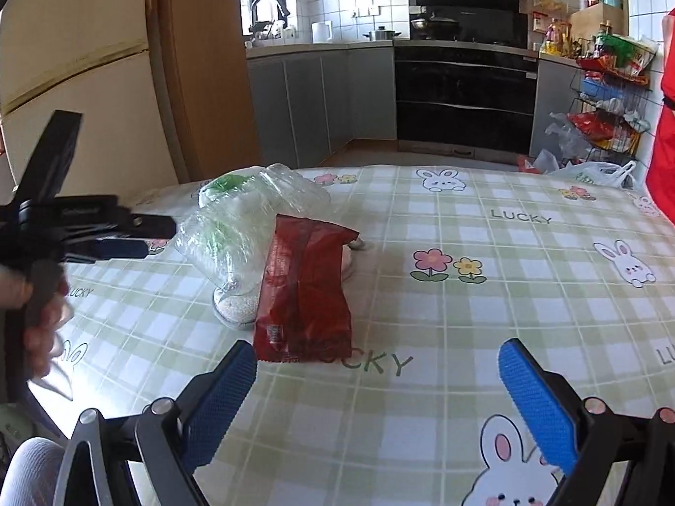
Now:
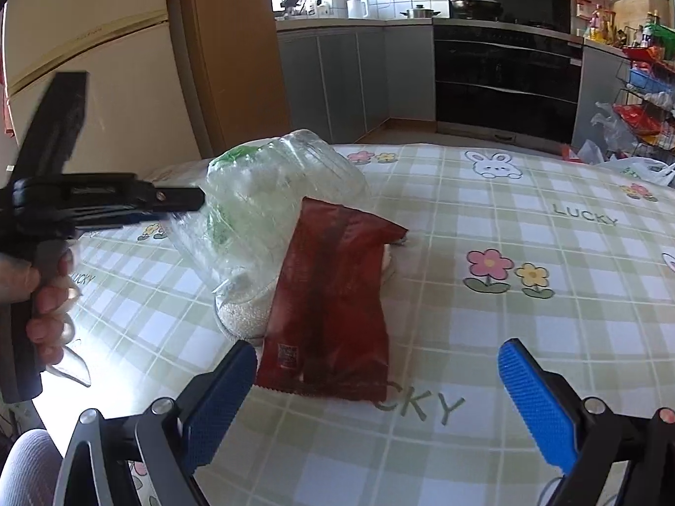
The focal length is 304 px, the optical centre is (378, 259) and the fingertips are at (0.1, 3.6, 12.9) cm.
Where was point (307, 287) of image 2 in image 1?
[285, 279]
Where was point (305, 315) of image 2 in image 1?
[285, 300]
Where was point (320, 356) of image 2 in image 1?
[299, 330]
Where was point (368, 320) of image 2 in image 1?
[333, 300]
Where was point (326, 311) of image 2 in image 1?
[300, 295]
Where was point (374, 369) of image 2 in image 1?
[341, 337]
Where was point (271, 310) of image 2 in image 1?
[259, 300]
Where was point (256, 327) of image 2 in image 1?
[249, 314]
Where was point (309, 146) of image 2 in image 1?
[282, 175]
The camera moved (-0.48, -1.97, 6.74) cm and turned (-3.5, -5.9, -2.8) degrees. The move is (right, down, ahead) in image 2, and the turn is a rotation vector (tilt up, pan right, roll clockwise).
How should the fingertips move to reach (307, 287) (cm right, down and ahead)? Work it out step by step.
In image 1: (285, 279)
Lens distortion: small
Without the rotation = (285, 279) rotated by (3.5, 5.9, 2.8) degrees = (318, 256)
Disparity in y = 256 − 287 = -31 px
Pixels from centre = 256 − 259 = -3 px
Depth = (focal length × move down − pixels from centre × move ahead) / disparity = (304 × (-1.97) − (-3) × 6.74) / (-31) = (-598.88 − (-20.22)) / (-31) = -578.66 / (-31) = 18.7 cm
Right of the camera ≈ -4.5 cm
Down from the camera ≈ 1.8 cm
From the fingertips = (right, down, depth) − fingertips = (-4.5, 1.8, 18.7) − (0.1, 3.6, 12.9) = (-4.6, -1.8, 5.8) cm
Between the fingers? no
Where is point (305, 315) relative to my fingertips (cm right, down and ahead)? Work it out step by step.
In image 1: (285, 300)
Lens distortion: small
Without the rotation = (285, 300) rotated by (3.5, 5.9, 2.8) degrees = (317, 277)
Disparity in y = 277 − 315 = -38 px
Pixels from centre = 277 − 259 = 18 px
Depth = (focal length × move down − pixels from centre × move ahead) / disparity = (304 × (-1.97) − 18 × 6.74) / (-38) = (-598.88 − 121.32) / (-38) = -720.2 / (-38) = 19.0 cm
Right of the camera ≈ -4.7 cm
Down from the camera ≈ 3.6 cm
From the fingertips = (right, down, depth) − fingertips = (-4.7, 3.6, 19.0) − (0.1, 3.6, 12.9) = (-4.8, 0.0, 6.1) cm
Between the fingers? no
